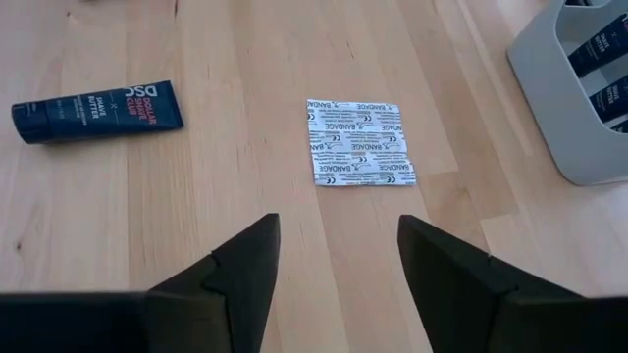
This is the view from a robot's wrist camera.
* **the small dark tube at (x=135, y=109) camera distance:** 0.244m.
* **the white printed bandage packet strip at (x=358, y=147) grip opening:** 0.090m.
